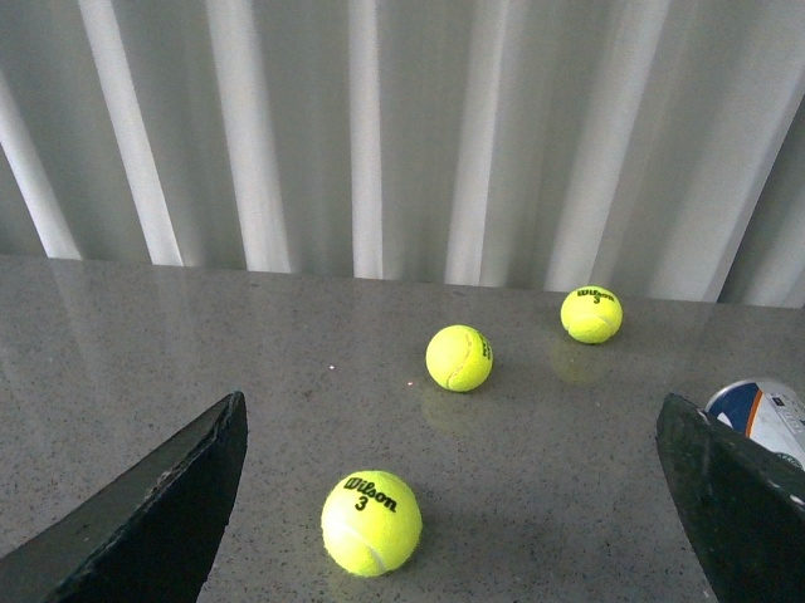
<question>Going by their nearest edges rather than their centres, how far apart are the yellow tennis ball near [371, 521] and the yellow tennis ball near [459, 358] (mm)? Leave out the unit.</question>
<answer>152</answer>
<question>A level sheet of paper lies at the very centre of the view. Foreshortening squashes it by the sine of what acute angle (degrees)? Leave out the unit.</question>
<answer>30</answer>
